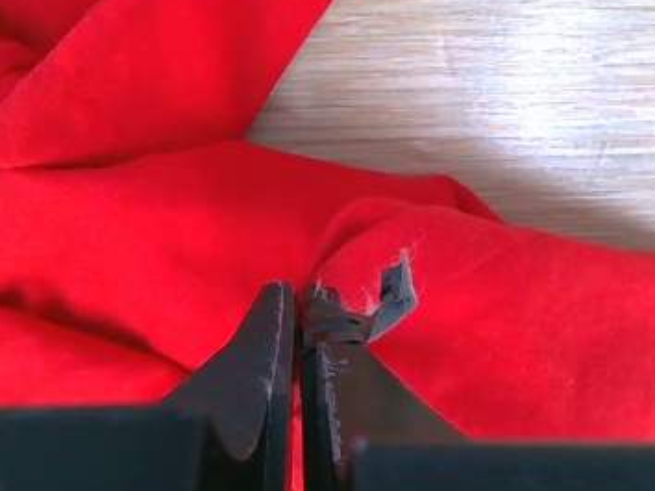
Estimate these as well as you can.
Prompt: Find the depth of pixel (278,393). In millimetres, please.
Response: About 89 millimetres.

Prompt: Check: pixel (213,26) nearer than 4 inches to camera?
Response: No.

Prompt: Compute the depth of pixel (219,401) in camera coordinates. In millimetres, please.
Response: About 86 millimetres.

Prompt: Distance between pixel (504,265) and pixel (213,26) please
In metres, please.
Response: About 0.106 metres.

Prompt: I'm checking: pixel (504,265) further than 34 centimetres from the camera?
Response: No.

